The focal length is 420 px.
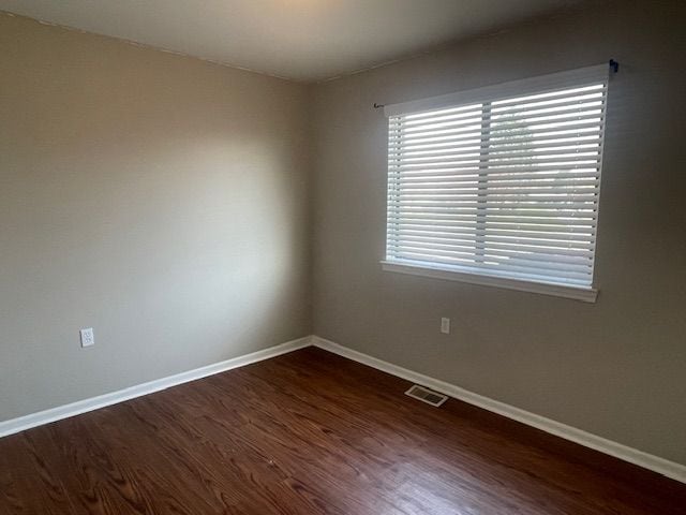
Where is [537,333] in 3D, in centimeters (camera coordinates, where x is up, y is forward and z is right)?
(-45, 248, 116)

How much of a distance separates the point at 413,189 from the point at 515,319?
1148mm

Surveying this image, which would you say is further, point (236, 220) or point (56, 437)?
point (236, 220)

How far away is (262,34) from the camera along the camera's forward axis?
8.31 feet

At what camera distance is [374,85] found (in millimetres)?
3203

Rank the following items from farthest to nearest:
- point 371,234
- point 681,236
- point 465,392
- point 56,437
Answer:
point 371,234 > point 465,392 > point 56,437 > point 681,236

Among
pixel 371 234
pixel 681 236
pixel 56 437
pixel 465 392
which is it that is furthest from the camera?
pixel 371 234

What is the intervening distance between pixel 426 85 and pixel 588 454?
246 cm

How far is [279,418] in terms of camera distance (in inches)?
102

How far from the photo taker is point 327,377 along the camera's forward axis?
3229mm

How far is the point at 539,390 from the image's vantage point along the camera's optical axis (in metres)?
2.49

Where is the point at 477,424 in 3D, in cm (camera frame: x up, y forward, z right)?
(-102, 254, 82)

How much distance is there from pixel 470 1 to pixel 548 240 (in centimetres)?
135

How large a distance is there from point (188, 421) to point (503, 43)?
300 cm

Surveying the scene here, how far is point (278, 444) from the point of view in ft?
7.61

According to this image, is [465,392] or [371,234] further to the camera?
[371,234]

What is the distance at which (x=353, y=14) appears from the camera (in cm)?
225

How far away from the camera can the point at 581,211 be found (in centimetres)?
227

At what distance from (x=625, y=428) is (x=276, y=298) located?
2606 mm

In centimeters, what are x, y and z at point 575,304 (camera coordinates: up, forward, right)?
(-26, 231, 129)

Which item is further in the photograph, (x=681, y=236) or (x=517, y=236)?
(x=517, y=236)

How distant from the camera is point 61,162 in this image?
2.48 meters

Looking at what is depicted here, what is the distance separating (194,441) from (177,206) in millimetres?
1573
